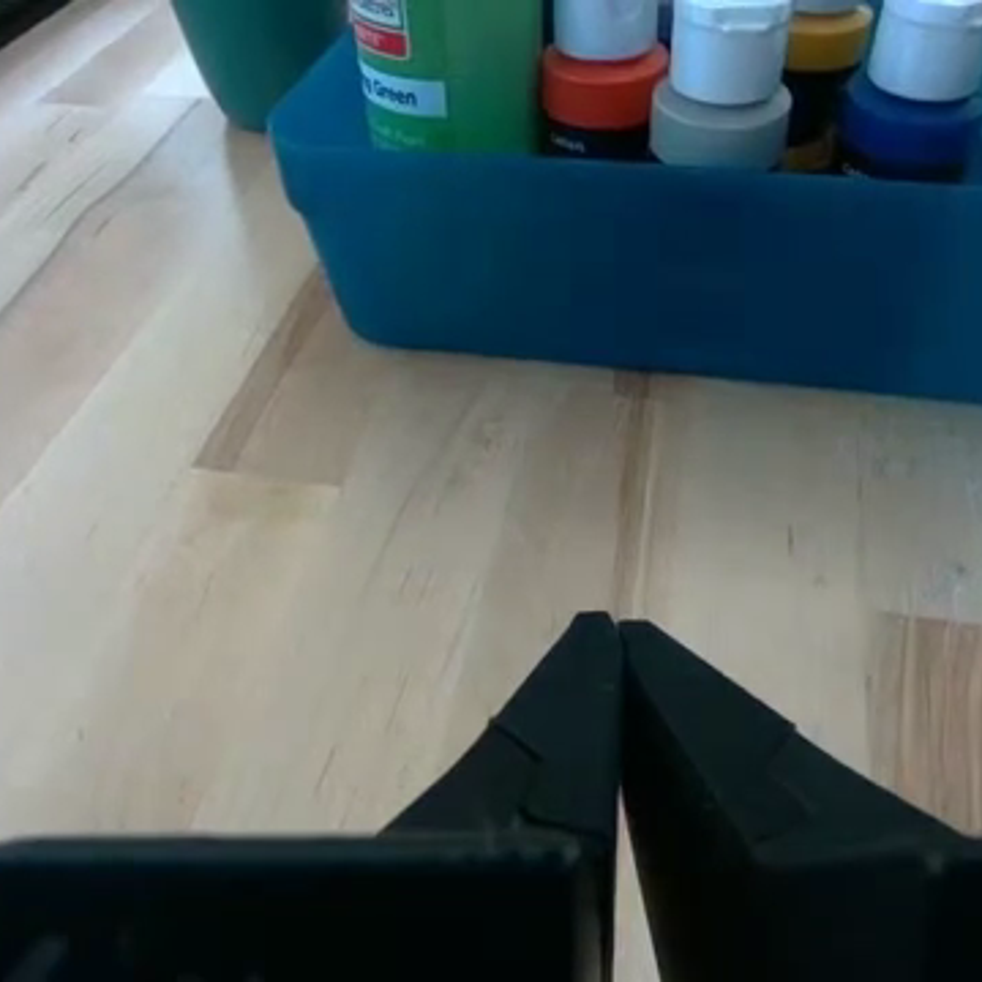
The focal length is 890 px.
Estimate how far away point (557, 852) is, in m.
0.036
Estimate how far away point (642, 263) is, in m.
0.229
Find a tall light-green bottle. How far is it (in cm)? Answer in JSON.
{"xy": [445, 66], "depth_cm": 21.2}
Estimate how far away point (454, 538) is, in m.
0.224
